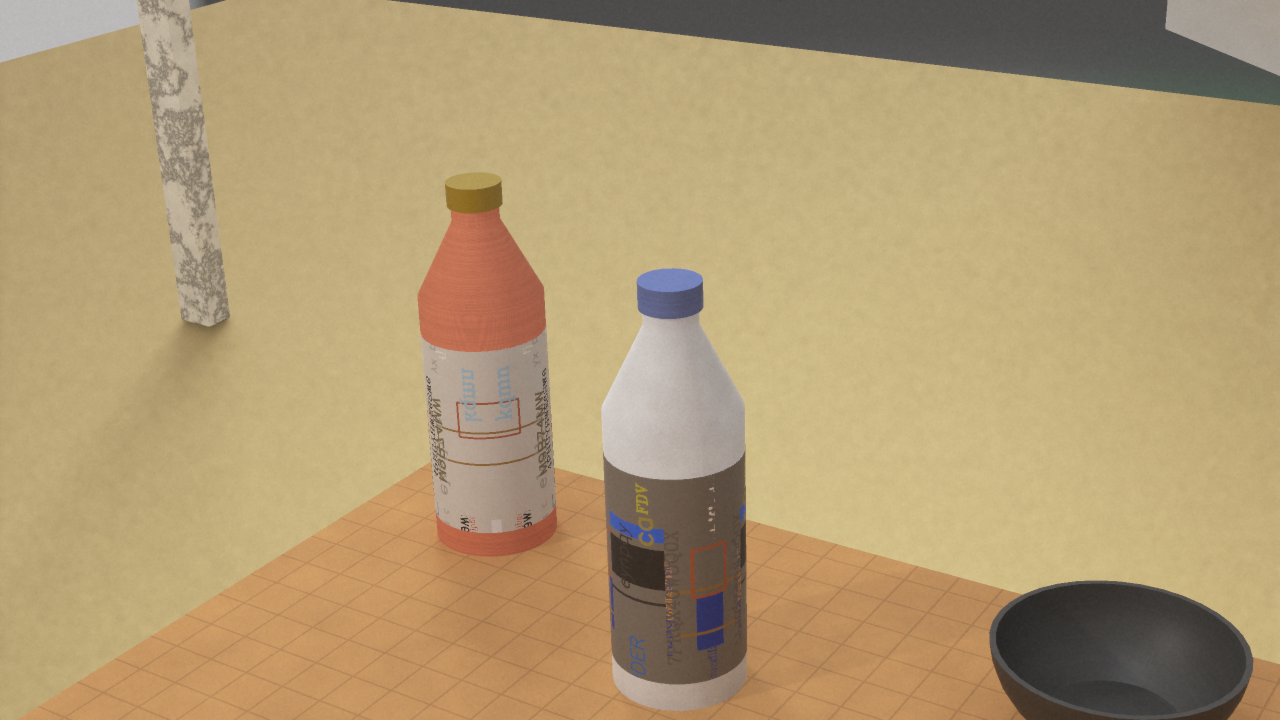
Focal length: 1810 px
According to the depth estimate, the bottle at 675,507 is 82.5cm from the camera.
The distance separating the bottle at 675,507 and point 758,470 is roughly 220.7cm.
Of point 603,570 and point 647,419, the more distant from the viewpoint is point 603,570.
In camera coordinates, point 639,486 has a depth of 82.5cm.
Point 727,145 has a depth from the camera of 474.1cm.
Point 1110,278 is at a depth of 377.8cm.
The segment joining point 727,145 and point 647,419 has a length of 397.7cm.
